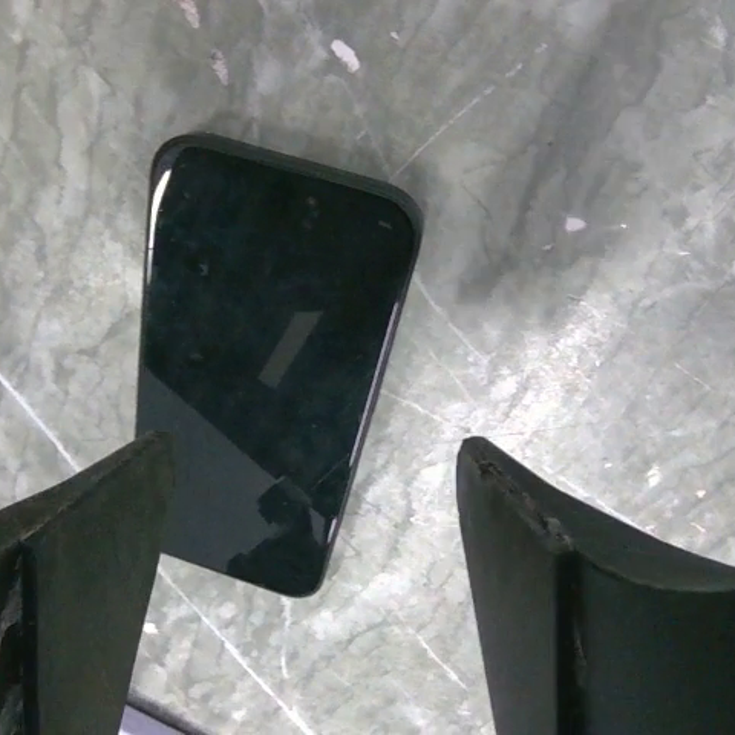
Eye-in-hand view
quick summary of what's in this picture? A black smartphone with a dark, reflective screen lies on a grey, marbled, scratched surface, with two dark gripper fingers reaching in from the lower left and right.
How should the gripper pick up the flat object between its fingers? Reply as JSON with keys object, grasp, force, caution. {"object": "black smartphone", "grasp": "align the fingers with the two long side edges and close on them", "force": "gentle but firm", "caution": "don't press on the glass screen or let it slip"}
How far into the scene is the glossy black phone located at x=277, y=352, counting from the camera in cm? ~18.7 centimetres
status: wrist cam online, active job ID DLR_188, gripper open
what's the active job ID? DLR_188
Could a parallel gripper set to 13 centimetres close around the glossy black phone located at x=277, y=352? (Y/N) Y
